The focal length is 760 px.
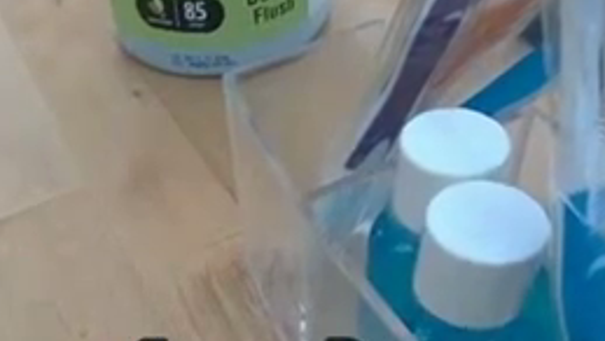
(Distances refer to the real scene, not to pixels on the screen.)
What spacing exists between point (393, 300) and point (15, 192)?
19.3cm

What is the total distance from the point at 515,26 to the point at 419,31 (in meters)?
0.02

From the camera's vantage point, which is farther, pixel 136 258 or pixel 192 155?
pixel 192 155

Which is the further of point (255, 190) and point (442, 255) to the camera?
point (255, 190)

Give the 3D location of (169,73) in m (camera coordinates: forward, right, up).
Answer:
(0.357, -0.064, 0.046)

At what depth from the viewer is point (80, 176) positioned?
12.02 inches

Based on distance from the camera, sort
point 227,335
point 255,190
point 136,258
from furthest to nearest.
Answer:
point 255,190 → point 136,258 → point 227,335

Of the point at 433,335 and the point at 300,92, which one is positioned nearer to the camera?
the point at 433,335

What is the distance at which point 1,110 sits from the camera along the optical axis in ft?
1.12

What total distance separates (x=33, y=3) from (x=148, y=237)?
0.21 m

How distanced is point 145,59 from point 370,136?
0.19 m

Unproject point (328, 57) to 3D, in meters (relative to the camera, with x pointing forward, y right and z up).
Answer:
(0.364, 0.010, 0.052)

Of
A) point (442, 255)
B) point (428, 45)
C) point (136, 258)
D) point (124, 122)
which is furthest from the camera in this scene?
point (124, 122)

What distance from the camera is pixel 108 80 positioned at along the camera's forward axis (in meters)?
0.36

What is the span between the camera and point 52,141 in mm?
323

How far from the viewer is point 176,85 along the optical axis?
1.153 ft

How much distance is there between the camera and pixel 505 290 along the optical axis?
0.480 ft

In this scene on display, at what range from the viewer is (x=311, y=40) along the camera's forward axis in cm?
37.3

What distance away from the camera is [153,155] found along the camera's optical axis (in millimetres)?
314

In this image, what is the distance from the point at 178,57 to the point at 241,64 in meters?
0.03

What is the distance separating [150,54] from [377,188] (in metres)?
0.19

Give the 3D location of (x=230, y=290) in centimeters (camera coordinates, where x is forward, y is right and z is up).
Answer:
(26.0, -2.6, -4.2)

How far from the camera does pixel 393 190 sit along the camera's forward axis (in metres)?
0.18
